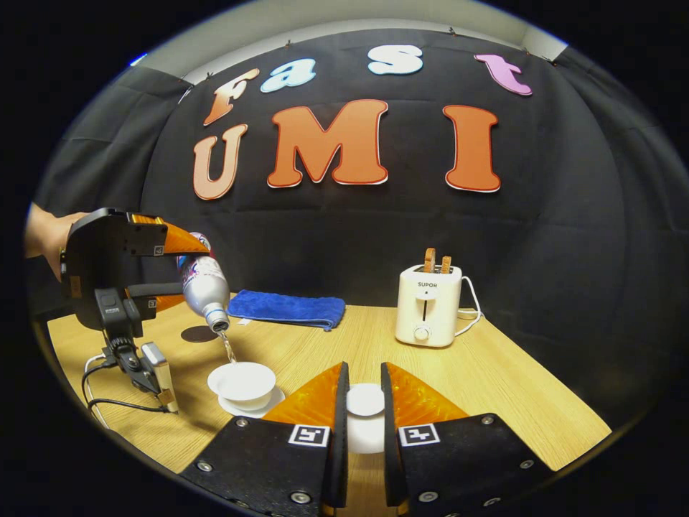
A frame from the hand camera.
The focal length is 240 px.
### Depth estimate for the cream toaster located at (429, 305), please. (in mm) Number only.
391

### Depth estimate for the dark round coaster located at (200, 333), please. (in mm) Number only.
431

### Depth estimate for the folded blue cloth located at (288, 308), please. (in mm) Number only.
618

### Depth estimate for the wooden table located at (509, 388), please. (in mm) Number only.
222

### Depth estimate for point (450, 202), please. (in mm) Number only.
534

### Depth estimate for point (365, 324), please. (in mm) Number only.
552

